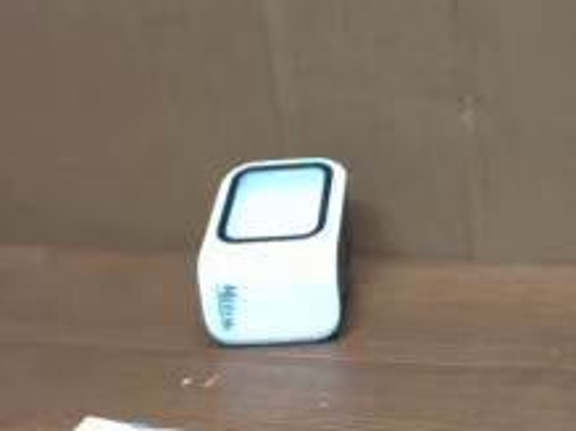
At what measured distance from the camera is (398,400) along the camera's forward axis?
47.5 cm

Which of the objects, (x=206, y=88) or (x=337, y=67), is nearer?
(x=337, y=67)

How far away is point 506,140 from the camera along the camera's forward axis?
604 millimetres

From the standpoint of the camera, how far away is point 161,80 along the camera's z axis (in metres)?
0.715

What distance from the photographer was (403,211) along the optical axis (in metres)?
0.662

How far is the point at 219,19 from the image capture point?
672 millimetres

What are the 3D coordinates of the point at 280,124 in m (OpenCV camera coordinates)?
(-0.003, -0.069, 0.682)

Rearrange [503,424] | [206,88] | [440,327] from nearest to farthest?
[503,424] → [440,327] → [206,88]

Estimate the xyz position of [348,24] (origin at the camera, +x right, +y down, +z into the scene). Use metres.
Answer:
(0.046, -0.136, 0.627)

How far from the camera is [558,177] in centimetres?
59.6

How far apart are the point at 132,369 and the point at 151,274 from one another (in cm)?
16.0

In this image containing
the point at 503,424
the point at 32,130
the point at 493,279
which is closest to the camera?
the point at 503,424

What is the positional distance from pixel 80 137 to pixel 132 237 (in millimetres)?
94

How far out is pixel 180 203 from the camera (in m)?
0.753

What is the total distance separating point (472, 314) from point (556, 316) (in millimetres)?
57

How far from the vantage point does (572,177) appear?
1.941 ft

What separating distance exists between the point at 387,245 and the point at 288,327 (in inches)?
6.18

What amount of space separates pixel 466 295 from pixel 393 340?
78 millimetres

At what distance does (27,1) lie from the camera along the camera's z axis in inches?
29.34

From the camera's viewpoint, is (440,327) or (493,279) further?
(493,279)

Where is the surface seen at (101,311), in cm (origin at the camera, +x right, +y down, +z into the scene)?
(-13.3, 7.2, 66.0)

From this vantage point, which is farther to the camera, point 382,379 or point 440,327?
point 440,327

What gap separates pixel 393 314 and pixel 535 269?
0.394 feet
